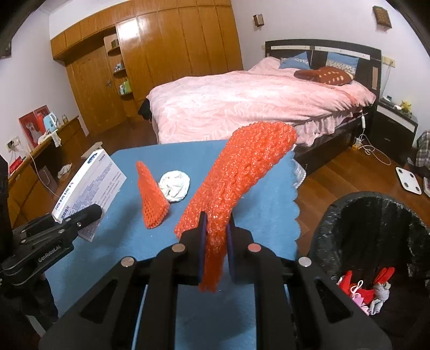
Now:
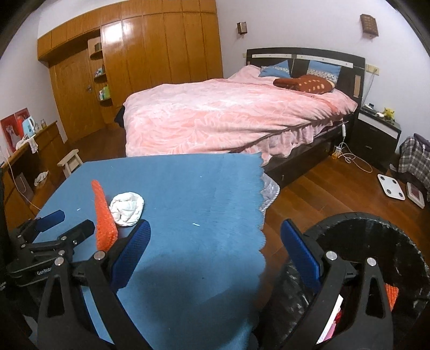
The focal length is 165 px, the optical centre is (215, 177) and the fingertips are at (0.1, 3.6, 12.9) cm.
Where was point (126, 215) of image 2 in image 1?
[175, 190]
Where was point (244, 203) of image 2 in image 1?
[280, 179]
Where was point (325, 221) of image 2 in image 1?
[348, 196]
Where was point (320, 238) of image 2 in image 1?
[344, 210]
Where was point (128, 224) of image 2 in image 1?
[176, 199]
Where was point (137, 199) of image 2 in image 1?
[183, 177]
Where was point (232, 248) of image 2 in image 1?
[273, 216]
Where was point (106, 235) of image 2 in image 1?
[156, 209]
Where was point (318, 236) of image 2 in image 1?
[343, 207]
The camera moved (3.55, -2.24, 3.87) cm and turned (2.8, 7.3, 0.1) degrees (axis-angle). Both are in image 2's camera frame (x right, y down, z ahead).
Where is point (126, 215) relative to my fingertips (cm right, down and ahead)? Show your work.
In image 1: (175, 190)
Lens distortion: too large to triangulate
Depth by eye: about 22.2 cm
Right of the camera: about -13.6 cm
Down from the camera: about 5.8 cm
Offset = (right, down, depth) - fingertips = (-13.6, 5.8, 22.2) - (0.1, 3.6, 12.9) = (-13.7, 2.2, 9.3) cm
Would closing now pinch that exact spot? no
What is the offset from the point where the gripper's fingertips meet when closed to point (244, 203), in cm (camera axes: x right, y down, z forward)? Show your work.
In image 1: (280, 179)
Lens distortion: small
Corrected for the turn = (280, 179) rotated by (-2.8, -7.3, -0.1) degrees = (257, 187)
Disparity in y = 187 - 203 = -16 px
Pixels from centre = 187 - 177 = 10 px
Depth = (focal length * move down - pixels from centre * move ahead) / disparity = (165 * (-2.24) - 10 * 3.87) / (-16) = (-369.6 - 38.7) / (-16) = -408.3 / (-16) = 25.5 cm
Right of the camera = (x - centre x) * depth / focal length = (244 - 215) * 25.5 / 165 = 4.5 cm
Down from the camera = (y - centre y) * depth / focal length = (203 - 177) * 25.5 / 165 = 4.0 cm
Offset = (right, down, depth) - fingertips = (4.5, 4.0, 25.5) - (0.1, 3.6, 12.9) = (4.4, 0.4, 12.6) cm
Would closing now pinch that exact spot? no
